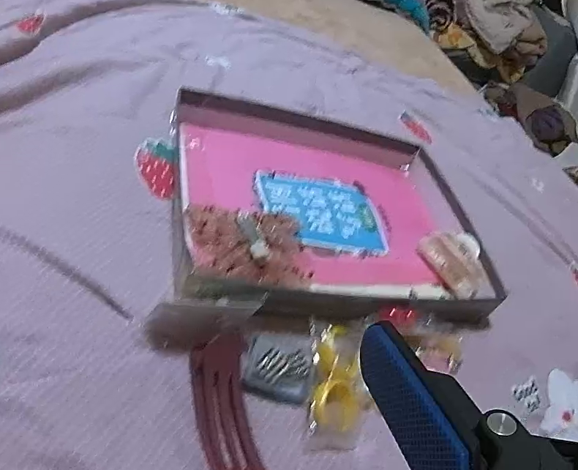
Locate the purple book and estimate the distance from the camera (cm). No purple book in view, so I can't say.
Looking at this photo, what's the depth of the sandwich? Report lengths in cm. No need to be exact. I'd need a view that shows the sandwich, and this one doesn't.
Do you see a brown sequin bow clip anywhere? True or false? true
